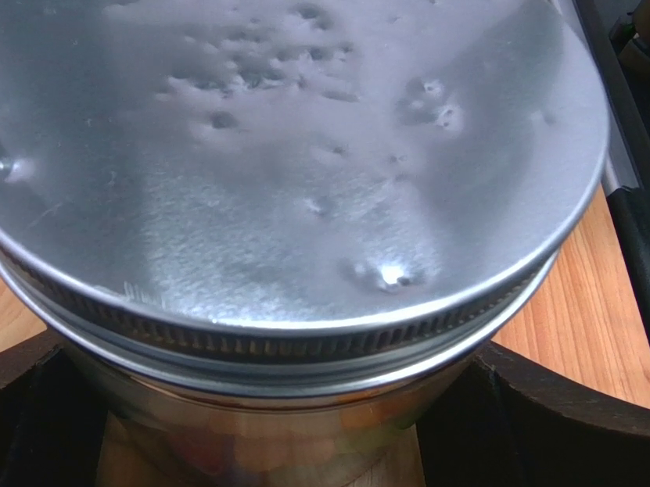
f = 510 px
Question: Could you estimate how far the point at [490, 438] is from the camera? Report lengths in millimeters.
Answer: 96 mm.

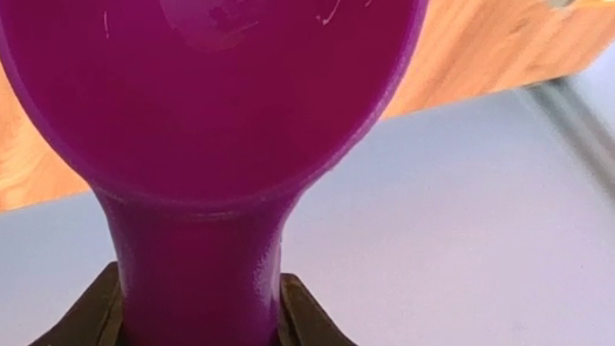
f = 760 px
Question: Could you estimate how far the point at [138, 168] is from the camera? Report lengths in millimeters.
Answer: 93 mm.

